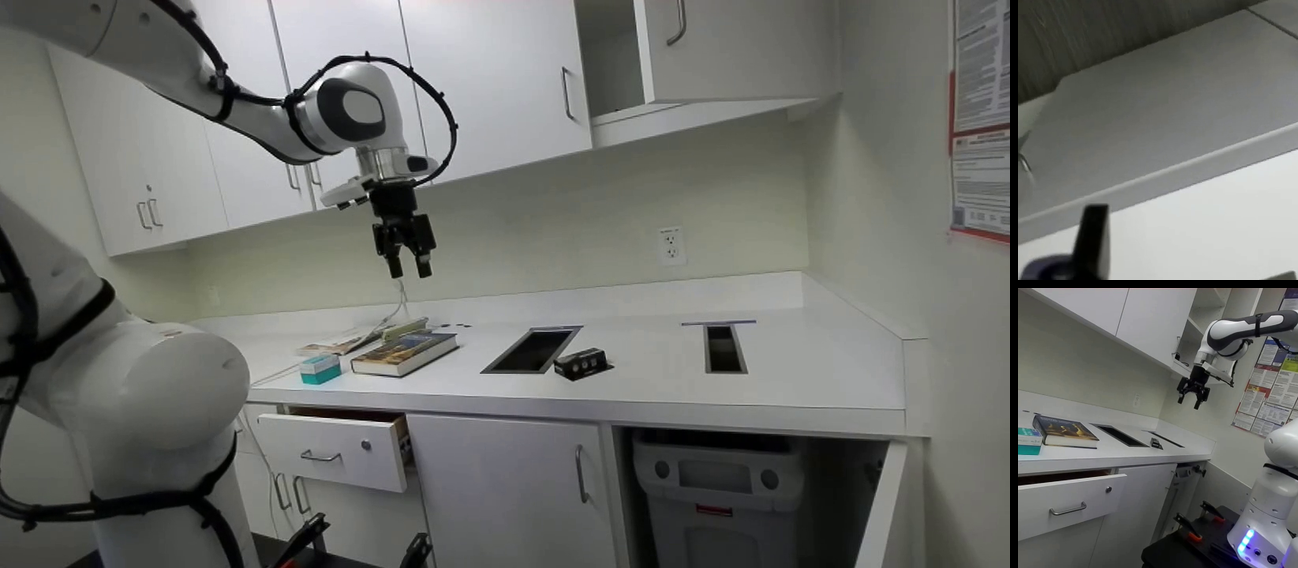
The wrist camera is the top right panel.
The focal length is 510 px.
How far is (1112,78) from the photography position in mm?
1024

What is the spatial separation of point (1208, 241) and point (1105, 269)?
0.362m

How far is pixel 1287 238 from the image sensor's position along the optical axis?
48.4cm

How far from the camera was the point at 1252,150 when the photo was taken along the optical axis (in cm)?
48.9

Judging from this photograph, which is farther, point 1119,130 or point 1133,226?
point 1119,130

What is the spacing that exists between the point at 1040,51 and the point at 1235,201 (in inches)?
38.83

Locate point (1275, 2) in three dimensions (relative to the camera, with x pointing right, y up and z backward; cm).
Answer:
(25.2, 29.6, -113.0)

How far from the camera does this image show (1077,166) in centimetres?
62.0

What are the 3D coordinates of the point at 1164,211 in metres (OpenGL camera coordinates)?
(0.006, -0.067, -0.473)

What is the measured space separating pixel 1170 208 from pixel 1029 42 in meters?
0.976

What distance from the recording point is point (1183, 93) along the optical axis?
0.741 metres

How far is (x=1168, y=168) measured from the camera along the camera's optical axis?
1.693ft

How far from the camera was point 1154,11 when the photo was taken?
4.275 ft

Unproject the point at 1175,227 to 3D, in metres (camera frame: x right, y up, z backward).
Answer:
(0.016, -0.083, -0.478)

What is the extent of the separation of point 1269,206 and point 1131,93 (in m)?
0.430

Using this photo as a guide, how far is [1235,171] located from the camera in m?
0.462

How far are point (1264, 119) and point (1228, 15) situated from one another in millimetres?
706

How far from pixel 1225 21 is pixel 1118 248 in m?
0.772

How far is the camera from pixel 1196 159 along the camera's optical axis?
512 millimetres
